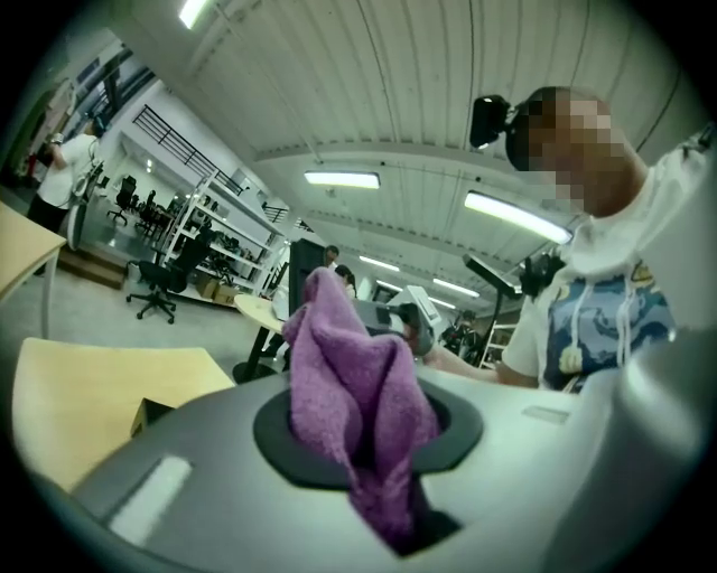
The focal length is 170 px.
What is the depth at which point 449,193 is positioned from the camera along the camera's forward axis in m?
1.69

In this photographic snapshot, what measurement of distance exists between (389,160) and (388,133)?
0.33 meters

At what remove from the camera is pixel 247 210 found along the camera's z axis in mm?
2316

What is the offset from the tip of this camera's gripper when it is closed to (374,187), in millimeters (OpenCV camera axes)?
(169, -1077, 1583)

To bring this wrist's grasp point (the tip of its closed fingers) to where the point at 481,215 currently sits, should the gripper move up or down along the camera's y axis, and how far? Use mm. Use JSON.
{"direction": "up", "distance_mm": 875}

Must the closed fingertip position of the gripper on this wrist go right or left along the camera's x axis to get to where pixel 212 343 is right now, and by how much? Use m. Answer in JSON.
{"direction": "left", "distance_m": 1.564}

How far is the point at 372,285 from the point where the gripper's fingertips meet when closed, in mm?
4651

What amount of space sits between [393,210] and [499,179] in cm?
155.8

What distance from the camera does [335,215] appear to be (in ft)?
11.44

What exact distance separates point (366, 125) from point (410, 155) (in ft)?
1.70

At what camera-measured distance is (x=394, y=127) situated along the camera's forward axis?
1.20m

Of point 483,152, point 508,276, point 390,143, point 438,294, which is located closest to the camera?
point 483,152

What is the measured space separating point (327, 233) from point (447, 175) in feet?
11.31

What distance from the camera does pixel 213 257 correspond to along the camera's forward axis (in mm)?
2106

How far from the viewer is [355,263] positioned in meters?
4.69

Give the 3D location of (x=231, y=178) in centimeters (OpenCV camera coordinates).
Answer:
(-526.9, -431.1, 542.5)

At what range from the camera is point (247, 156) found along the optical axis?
2.08 meters

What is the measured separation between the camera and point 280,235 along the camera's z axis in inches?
122.78

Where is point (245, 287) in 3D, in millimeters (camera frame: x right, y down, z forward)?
(-1944, 89, 2631)

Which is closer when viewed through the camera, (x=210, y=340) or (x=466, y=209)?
(x=210, y=340)

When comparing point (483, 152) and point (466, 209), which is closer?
point (483, 152)

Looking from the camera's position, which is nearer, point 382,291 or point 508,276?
point 508,276

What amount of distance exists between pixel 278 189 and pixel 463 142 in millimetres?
3152

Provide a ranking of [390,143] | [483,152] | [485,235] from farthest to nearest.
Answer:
[485,235] → [390,143] → [483,152]

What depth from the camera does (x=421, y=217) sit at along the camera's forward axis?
2.39 metres

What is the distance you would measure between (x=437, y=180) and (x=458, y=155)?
1.511ft

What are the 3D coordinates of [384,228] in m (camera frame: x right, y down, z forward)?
(0.505, -1.015, 3.134)
